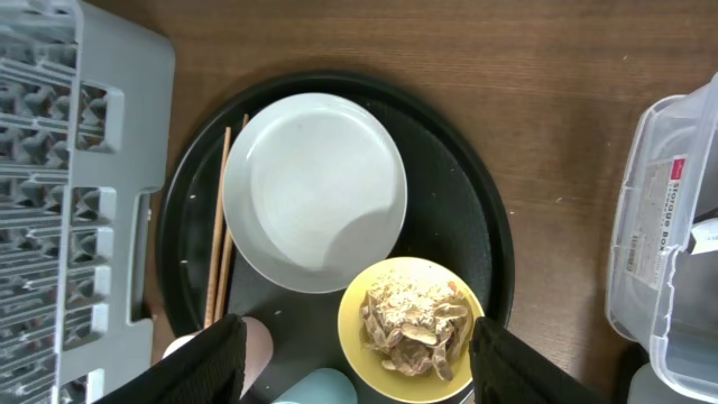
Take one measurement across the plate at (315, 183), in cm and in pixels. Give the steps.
True span ≈ 18.4 cm
Edges: (238, 247), (388, 135)
Span in pixels = √((388 - 238)² + (247 - 135)²) = 187 px
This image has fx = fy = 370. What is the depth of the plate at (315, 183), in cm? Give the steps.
Depth = focal length · true span / span in pixels = 370 · 18.4 / 187 = 36.4 cm
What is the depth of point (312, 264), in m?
0.362
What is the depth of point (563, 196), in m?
0.302
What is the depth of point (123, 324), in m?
0.392
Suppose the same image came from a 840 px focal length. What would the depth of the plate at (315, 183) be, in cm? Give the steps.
Depth = focal length · true span / span in pixels = 840 · 18.4 / 187 = 82.7 cm
